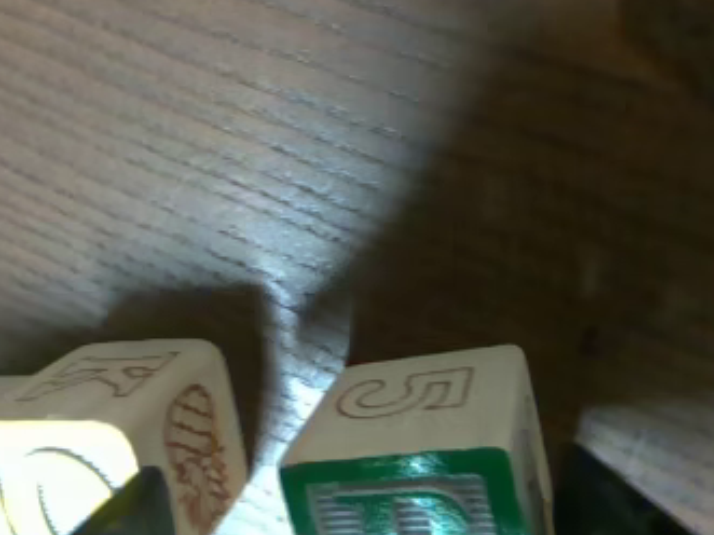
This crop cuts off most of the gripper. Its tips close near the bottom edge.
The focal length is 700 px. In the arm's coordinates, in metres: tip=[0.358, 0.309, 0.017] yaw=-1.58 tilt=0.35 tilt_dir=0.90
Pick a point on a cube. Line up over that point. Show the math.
Cube: at (126, 406)
Where the gripper would land: (341, 519)
Error right in the picture ≈ -0.032 m
Error up in the picture ≈ 0.013 m
Picture right, in the arm's axes = (cos(yaw), sin(yaw)) = (cos(-1.58), sin(-1.58)) = (-0.009, -1.000)
Picture up, in the arm's axes = (-sin(yaw), cos(yaw)) = (1.000, -0.009)
Move = error right · picture right + error up · picture up = -0.032 · (-0.009, -1.000) + 0.013 · (1.000, -0.009) = (0.013, 0.032) m
Goal = tip + move = (0.358, 0.309) + (0.013, 0.032) = (0.371, 0.341) m
Length of the move = √(0.013² + 0.032²) = 0.035 m
Lined up before moving (within 0.02 m)? 0.035 ≥ 0.02, so no
